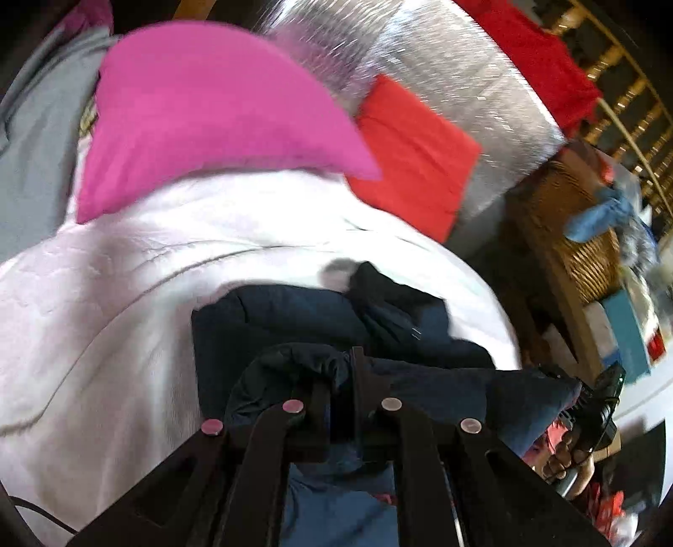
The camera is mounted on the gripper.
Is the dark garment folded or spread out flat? Partly folded
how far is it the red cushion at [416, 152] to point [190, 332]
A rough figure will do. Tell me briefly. Roughly 63 cm.
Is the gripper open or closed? The gripper looks closed or nearly closed.
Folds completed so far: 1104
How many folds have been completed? 1104 folds
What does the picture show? A gripper and another hand-held tool are at a dark navy garment on a white bed cover, with a magenta pillow and a red cushion behind it.
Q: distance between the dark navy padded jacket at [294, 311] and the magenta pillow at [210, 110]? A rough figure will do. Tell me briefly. Around 19 cm.
